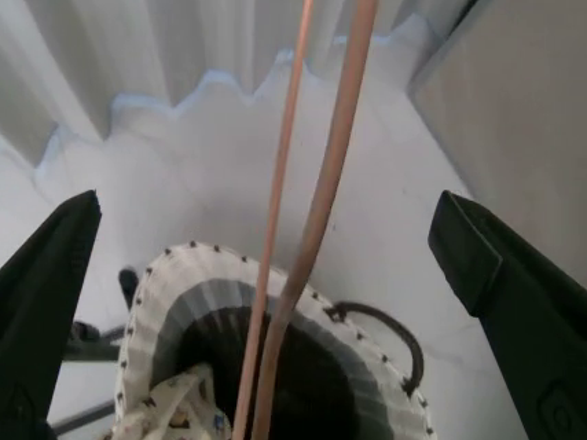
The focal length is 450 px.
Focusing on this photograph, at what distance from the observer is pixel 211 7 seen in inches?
35.65

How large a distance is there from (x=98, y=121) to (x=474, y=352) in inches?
41.17

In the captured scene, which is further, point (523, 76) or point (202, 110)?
point (202, 110)

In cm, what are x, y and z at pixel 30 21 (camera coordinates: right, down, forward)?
(-43.8, -33.3, 68.3)

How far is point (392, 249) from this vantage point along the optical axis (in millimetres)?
1136

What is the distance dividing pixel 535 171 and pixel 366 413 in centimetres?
63.4

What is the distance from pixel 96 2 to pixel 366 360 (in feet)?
2.532

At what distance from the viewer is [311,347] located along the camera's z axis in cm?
88.4

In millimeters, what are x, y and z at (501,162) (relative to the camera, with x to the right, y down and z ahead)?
(474, -132, 1096)

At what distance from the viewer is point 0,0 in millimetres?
650

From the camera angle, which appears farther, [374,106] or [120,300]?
[374,106]

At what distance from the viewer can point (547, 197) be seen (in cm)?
102.3

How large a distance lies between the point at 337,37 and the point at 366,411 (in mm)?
956

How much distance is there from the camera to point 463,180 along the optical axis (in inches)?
47.71

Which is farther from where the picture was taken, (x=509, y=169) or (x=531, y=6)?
(x=509, y=169)

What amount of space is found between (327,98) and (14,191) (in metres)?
0.849

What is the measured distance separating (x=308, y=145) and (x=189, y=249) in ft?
2.105

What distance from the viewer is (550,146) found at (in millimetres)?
977

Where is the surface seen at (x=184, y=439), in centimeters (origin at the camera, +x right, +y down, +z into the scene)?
(-14.1, 28.5, 56.1)

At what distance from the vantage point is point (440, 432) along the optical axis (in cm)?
102.7

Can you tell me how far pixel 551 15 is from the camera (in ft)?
2.911
